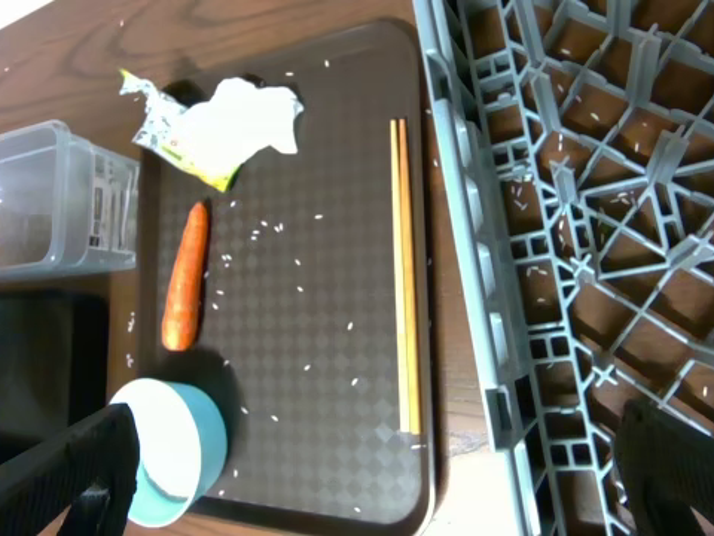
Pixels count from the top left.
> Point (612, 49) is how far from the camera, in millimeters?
Point (612, 49) sits about 313 millimeters away.
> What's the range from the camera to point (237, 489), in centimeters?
Point (237, 489) sits about 42.3 centimeters away.
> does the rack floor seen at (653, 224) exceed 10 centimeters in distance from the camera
yep
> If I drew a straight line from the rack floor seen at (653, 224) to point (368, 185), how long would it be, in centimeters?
20.6 centimeters or so.
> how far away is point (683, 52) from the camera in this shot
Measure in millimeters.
Approximately 285 millimeters.
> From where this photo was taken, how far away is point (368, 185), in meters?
0.391 meters.
